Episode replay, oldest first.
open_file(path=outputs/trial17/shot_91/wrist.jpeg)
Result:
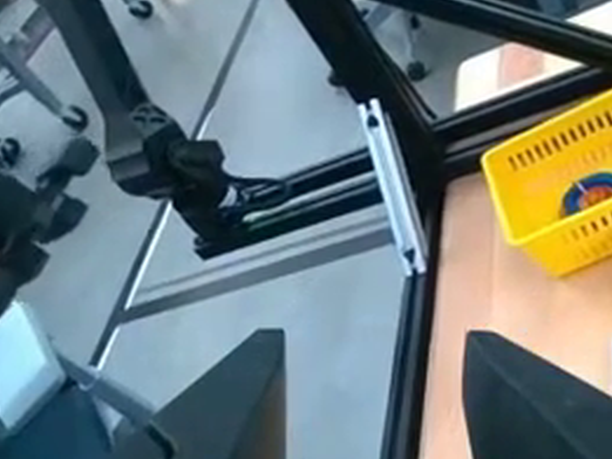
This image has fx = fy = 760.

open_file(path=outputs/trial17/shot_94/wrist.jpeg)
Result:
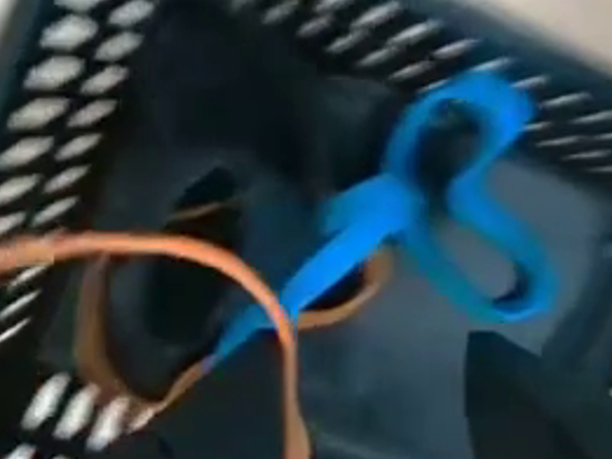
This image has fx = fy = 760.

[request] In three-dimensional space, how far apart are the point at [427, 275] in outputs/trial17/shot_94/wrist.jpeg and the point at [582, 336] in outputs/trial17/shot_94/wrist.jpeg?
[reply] 4.1cm.
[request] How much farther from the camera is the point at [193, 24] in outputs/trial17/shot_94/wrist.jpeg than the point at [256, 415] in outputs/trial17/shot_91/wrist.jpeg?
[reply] 6.8cm.
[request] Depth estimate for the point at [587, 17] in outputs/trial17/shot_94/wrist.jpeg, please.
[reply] 16.6cm.
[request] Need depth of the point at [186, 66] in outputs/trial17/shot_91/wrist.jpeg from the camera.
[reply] 390.9cm.
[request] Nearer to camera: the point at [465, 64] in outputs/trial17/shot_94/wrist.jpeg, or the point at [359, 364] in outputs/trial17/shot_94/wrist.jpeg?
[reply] The point at [465, 64] in outputs/trial17/shot_94/wrist.jpeg.
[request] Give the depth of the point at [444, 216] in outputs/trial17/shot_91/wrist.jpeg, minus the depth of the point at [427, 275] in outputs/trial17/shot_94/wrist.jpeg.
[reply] 49.1cm.
